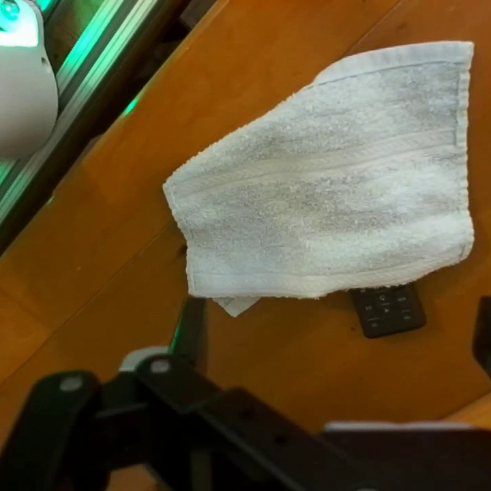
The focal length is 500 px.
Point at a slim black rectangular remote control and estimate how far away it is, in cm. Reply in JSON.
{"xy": [391, 316], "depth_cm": 40.3}
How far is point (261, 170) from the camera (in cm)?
35.2
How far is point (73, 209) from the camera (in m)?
0.432
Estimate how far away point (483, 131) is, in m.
0.342
